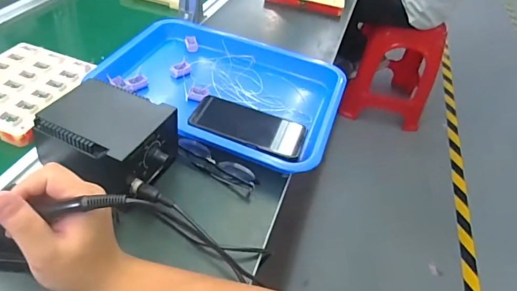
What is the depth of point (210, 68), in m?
0.69
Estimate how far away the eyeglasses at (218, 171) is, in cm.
56.9
